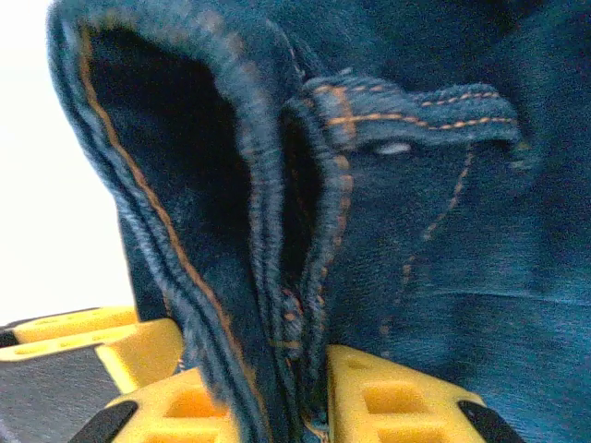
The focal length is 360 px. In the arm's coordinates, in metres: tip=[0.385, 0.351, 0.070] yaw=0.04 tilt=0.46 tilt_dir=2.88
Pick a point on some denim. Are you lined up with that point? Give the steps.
Denim: pixel (440, 257)
Going straight down, the gripper lands at: (356, 277)
Offset right in the picture ≈ 0.029 m
Offset up in the picture ≈ 0.020 m
Picture right, in the arm's axes = (cos(yaw), sin(yaw)) = (cos(0.04), sin(0.04)) = (0.999, 0.040)
Picture up, in the arm's axes = (-sin(yaw), cos(yaw)) = (-0.040, 0.999)
Move = offset right × picture right + offset up × picture up = 0.029 × (0.999, 0.040) + 0.020 × (-0.040, 0.999) = (0.028, 0.021) m
New position = tip + move = (0.385, 0.351) + (0.028, 0.021) = (0.413, 0.372) m
Distance to move = √(0.028² + 0.021²) = 0.035 m
Lined up (within 0.02 m)? 0.035 ≥ 0.02, so no
